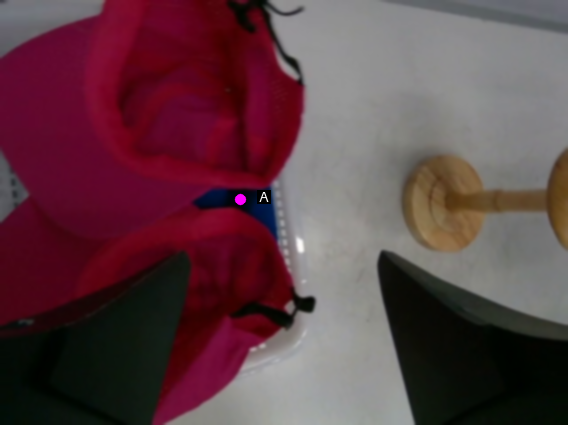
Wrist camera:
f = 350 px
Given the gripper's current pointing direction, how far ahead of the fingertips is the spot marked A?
16.8 centimetres.

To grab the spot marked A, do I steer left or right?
Left.

